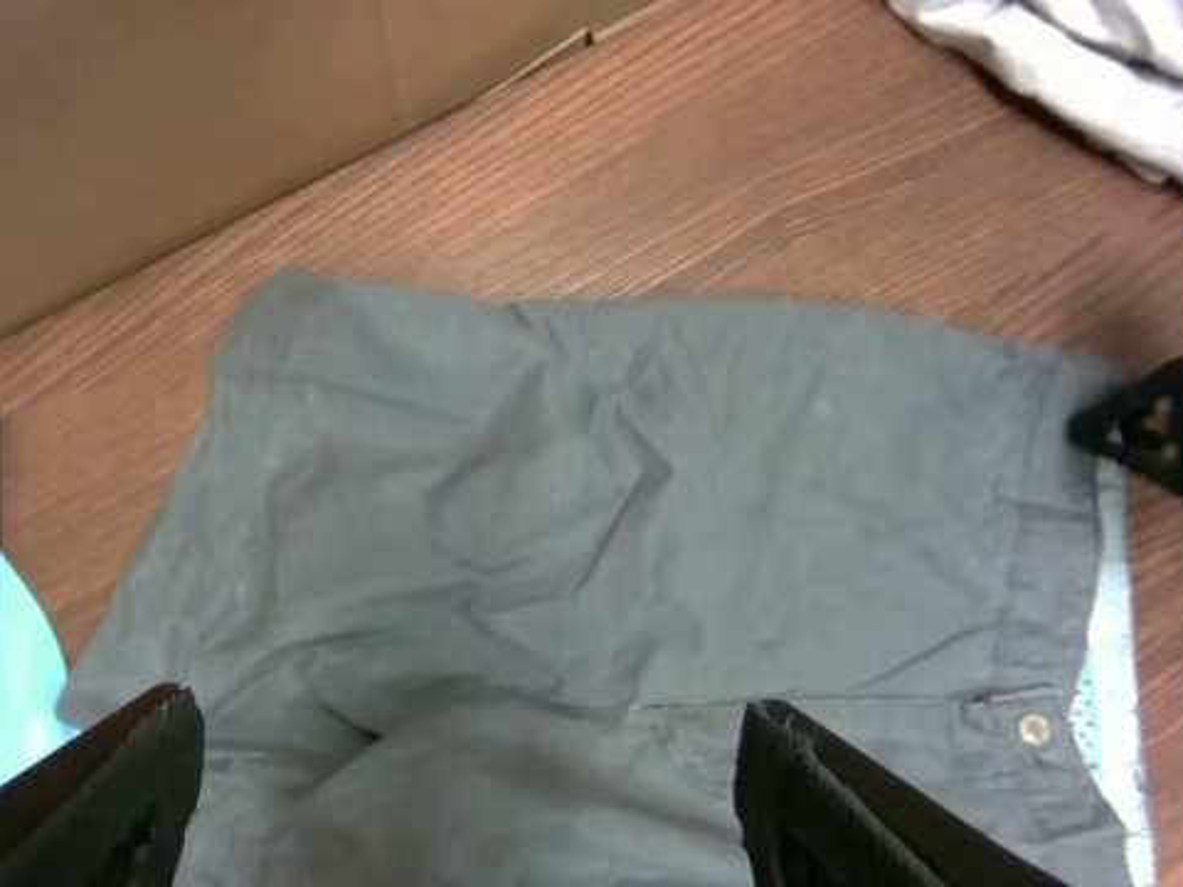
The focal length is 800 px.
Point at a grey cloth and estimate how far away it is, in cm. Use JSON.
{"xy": [550, 528], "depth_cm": 43.5}
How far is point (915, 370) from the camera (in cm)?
44.5
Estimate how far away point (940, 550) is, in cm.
42.2
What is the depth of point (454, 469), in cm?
44.5
